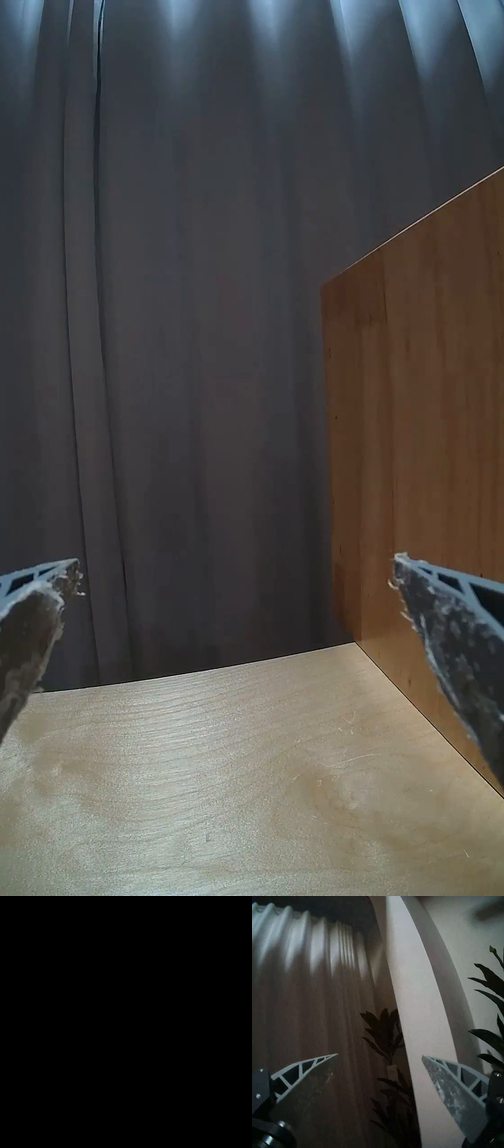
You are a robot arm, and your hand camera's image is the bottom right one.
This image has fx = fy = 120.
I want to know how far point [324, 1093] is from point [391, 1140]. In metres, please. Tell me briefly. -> Straight-line distance, point [324, 1093] to point [391, 1140]: 0.879 metres.
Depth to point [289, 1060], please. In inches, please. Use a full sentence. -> Measured from the camera, point [289, 1060] is 30.5 inches away.
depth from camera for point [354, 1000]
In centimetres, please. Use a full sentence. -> The z-distance from the camera to point [354, 1000] is 127.8 centimetres.
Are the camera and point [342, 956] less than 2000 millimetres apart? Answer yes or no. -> Yes
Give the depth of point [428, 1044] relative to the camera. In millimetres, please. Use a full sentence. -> The range from the camera to point [428, 1044] is 471 millimetres.
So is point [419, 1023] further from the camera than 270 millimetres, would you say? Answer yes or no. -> Yes
